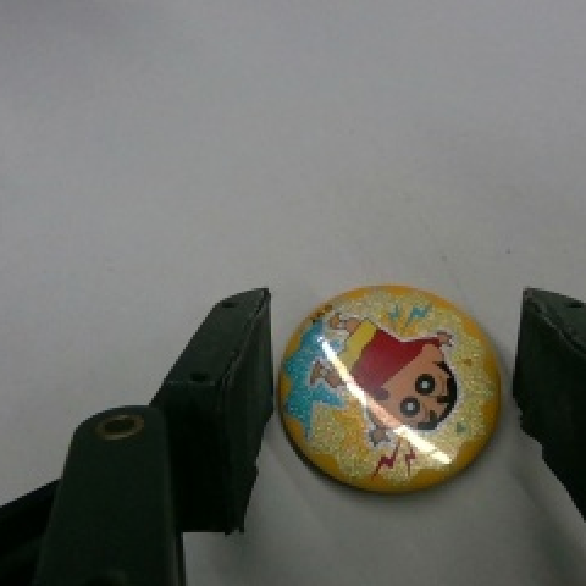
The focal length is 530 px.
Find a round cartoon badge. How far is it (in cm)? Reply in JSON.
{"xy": [389, 379], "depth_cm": 10.3}
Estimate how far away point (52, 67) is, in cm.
16.1
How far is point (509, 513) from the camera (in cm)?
9.7
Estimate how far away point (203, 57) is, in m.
0.164
